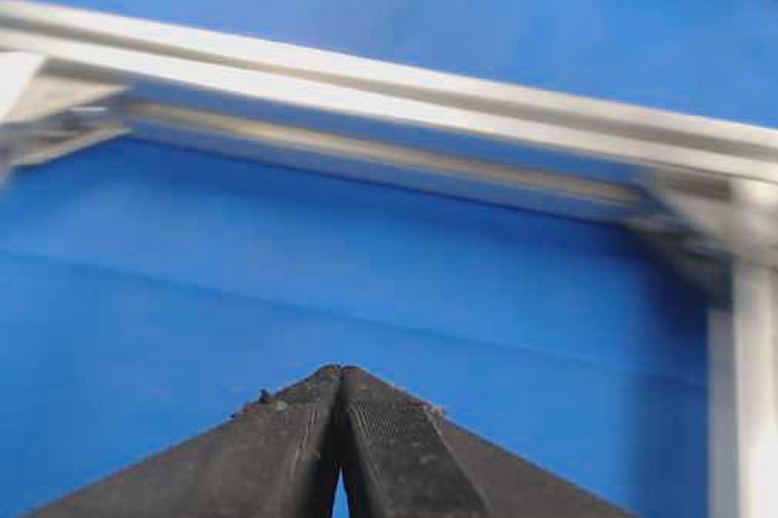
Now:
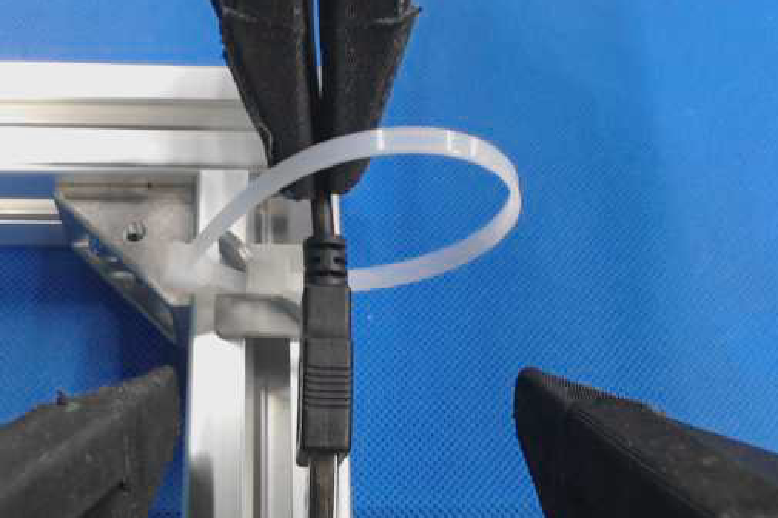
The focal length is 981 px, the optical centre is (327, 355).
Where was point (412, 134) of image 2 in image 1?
out of view
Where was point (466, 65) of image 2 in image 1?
out of view
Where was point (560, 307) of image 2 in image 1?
out of view
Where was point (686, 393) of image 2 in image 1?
out of view
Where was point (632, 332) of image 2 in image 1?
out of view
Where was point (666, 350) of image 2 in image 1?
out of view
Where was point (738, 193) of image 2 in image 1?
out of view
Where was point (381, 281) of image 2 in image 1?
out of view
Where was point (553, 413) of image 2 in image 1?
on the gripper
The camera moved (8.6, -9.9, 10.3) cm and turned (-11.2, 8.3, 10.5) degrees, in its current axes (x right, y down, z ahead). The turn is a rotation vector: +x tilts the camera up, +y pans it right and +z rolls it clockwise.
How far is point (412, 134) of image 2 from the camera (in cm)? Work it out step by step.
Same point in image 1: out of view, so can't triangulate
Depth by eye ≈ 14.7 cm
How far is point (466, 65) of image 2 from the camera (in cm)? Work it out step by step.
Same point in image 1: out of view, so can't triangulate
Depth by eye ≈ 26.3 cm
